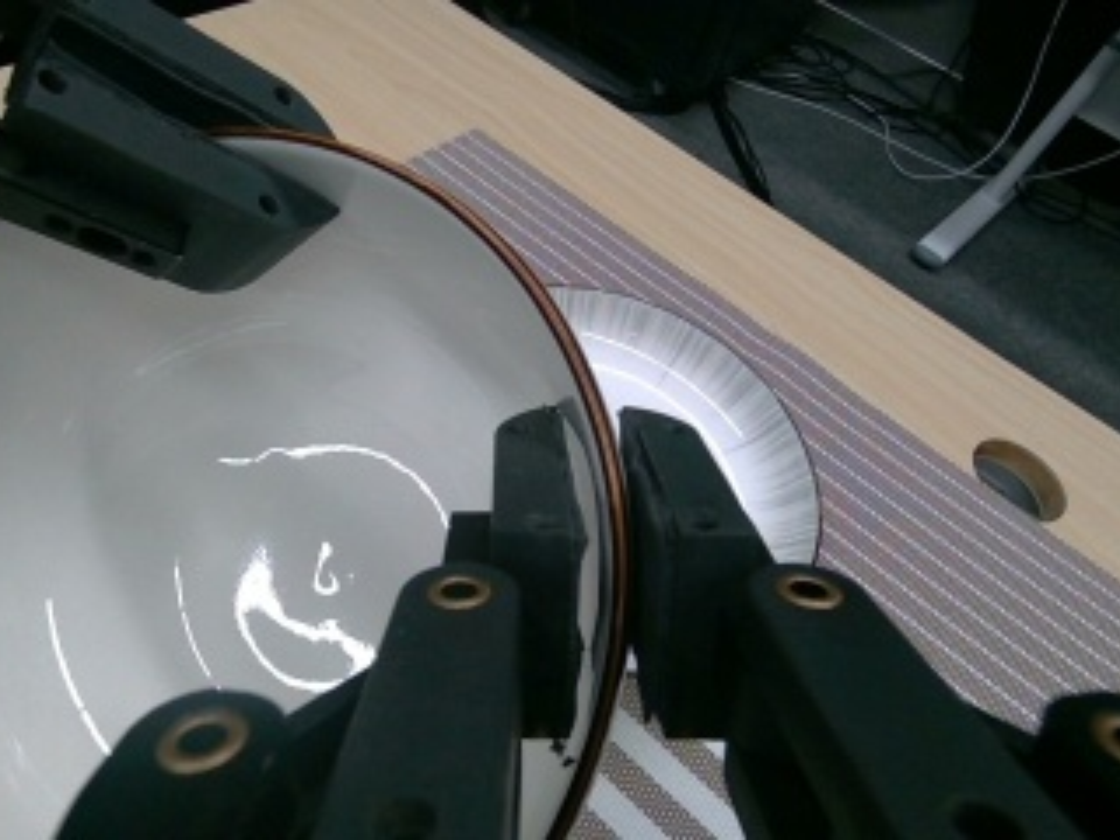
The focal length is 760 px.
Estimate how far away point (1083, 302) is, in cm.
167.3
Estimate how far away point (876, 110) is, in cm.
200.0
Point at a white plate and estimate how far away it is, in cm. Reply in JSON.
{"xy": [666, 372], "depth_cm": 35.9}
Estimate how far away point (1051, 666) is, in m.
0.322
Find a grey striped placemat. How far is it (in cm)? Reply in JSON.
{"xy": [1027, 624], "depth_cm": 33.3}
